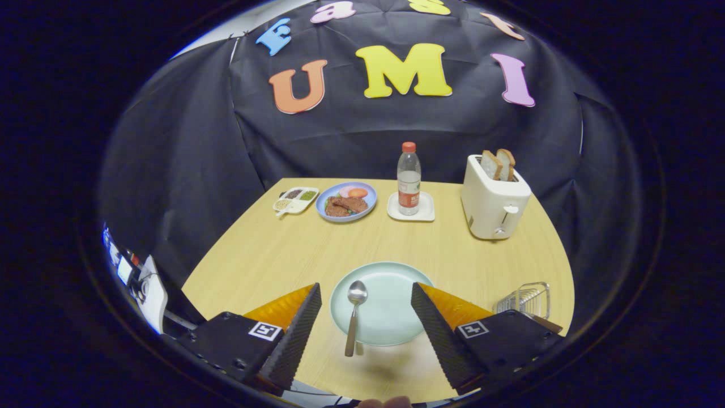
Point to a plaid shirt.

Not visible.

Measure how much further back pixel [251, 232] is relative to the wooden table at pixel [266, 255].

Approx. 8.8 centimetres.

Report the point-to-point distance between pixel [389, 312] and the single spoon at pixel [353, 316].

Approx. 6.7 centimetres.

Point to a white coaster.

[426, 212]

